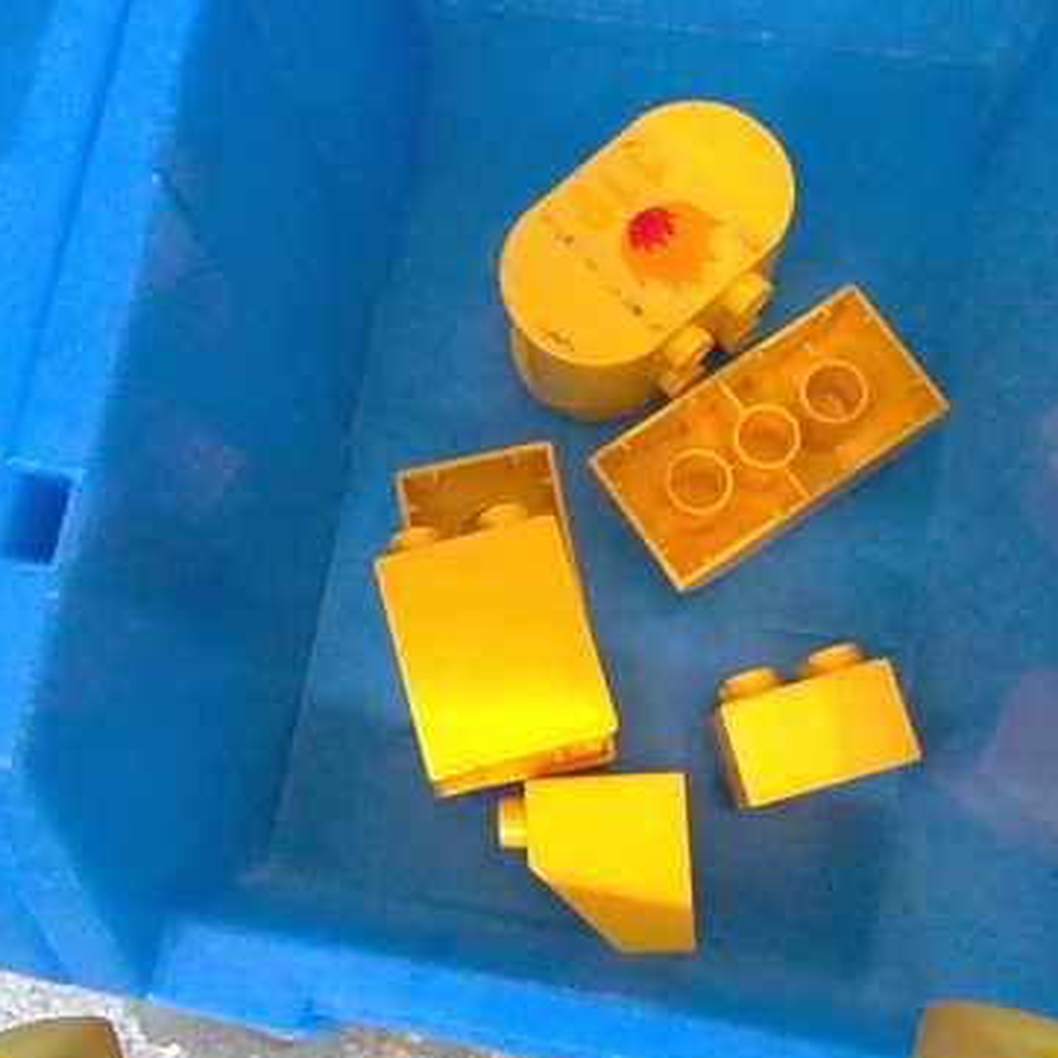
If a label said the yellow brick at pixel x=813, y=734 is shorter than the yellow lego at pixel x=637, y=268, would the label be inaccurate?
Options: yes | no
no
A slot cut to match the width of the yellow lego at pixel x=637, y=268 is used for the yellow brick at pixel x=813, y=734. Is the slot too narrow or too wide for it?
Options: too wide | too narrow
too wide
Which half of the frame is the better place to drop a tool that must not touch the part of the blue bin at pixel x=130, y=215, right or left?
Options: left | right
right
